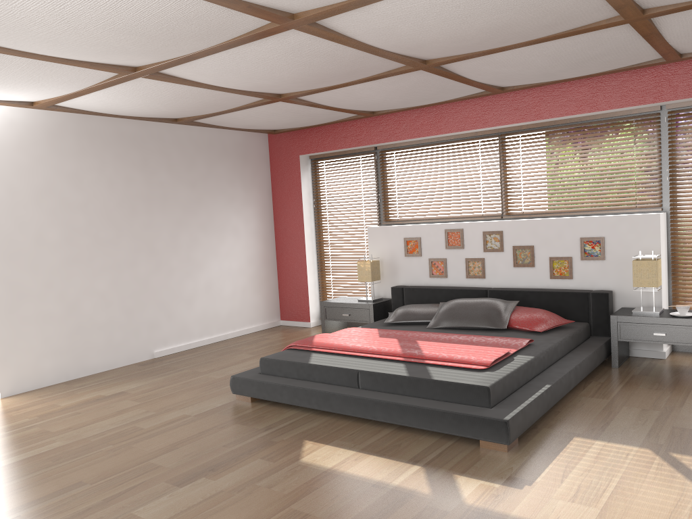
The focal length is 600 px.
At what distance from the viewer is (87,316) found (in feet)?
18.3

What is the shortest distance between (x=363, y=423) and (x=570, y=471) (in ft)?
4.36

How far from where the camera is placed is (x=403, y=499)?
2.79 meters

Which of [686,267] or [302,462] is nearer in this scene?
[302,462]

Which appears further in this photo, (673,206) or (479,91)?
(479,91)

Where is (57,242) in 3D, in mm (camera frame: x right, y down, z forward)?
(-2579, -148, 5363)

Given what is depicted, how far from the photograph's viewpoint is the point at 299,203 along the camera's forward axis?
23.9ft

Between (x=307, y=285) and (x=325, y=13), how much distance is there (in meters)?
4.59

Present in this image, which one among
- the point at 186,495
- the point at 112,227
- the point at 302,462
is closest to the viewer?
the point at 186,495

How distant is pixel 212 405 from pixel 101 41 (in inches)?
102

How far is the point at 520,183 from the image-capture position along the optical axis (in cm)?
584

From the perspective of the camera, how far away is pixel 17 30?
116 inches

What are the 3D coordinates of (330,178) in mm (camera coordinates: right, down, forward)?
(-193, -990, 7286)

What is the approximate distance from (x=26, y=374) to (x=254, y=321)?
272 centimetres

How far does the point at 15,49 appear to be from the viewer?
334cm

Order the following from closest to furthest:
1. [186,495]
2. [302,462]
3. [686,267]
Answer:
1. [186,495]
2. [302,462]
3. [686,267]

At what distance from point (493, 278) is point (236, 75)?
311cm

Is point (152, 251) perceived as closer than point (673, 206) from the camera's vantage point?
No

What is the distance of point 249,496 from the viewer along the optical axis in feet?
9.57

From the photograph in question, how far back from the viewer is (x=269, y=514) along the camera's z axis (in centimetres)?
272

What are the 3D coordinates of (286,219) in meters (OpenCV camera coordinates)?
(-0.73, -0.50, 7.45)

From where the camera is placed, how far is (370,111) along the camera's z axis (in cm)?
615

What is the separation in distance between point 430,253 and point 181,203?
2.70m
